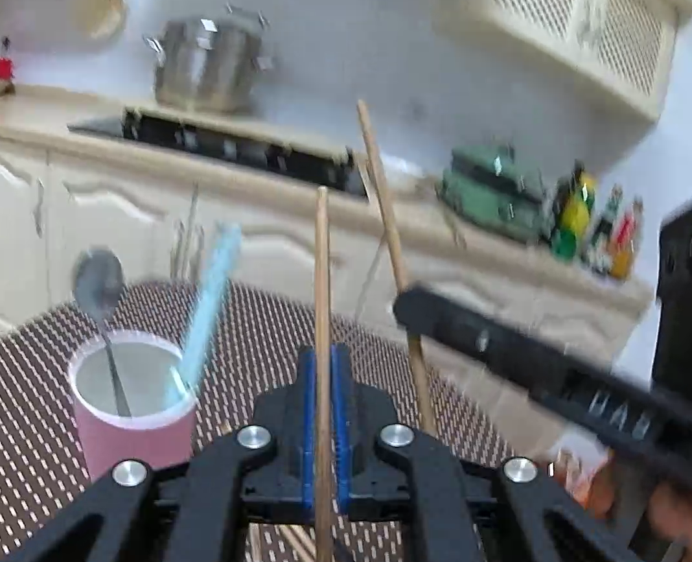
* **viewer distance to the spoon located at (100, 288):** 221 mm
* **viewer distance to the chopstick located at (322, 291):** 137 mm
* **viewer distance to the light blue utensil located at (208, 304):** 224 mm
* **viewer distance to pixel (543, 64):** 1010 mm
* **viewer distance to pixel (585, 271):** 992 mm
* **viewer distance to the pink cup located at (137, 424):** 189 mm
